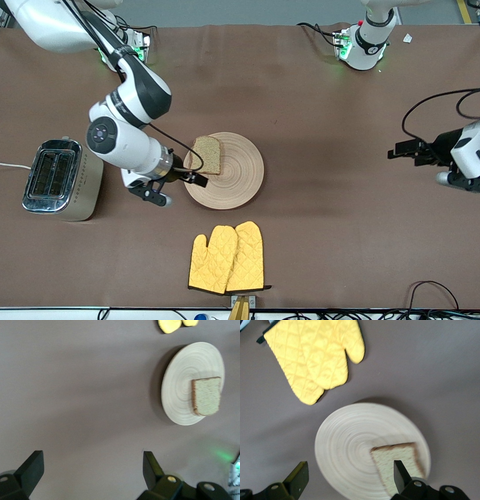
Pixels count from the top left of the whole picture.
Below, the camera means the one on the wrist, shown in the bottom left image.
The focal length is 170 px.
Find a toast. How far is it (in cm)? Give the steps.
Position in the image: (206, 396)
Edges: (205, 378), (207, 415)
Span in the image = √((207 − 205)² + (415 − 378)²) = 37 px
Real span ≈ 14.1 cm
Distance = focal length × real span ÷ span in the image = 170 × 14.1 ÷ 37 = 64.8 cm
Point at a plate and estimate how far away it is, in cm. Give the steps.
Position in the image: (181, 386)
Edges: (169, 417), (214, 346)
Span in the image = √((214 − 169)² + (417 − 346)²) = 84 px
Real span ≈ 29.7 cm
Distance = focal length × real span ÷ span in the image = 170 × 29.7 ÷ 84 = 60.1 cm
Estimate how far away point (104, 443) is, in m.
0.552
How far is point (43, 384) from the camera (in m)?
0.433
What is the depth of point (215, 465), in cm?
85.9
